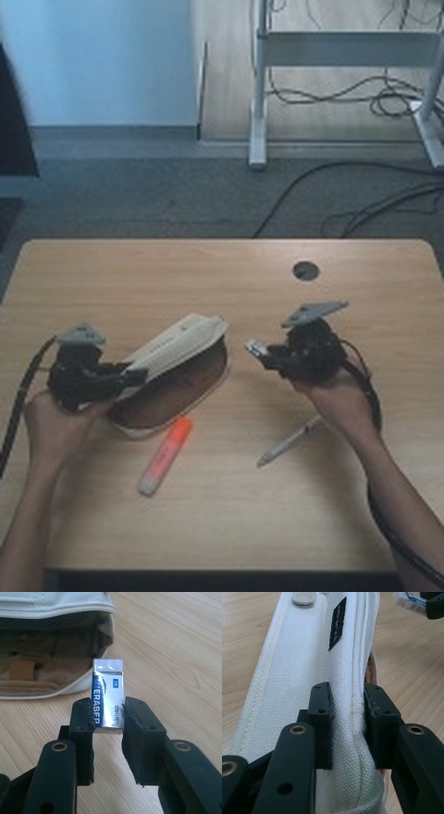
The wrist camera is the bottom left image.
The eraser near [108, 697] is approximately 1.5cm in width.
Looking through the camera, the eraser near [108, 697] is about 9.5cm away.
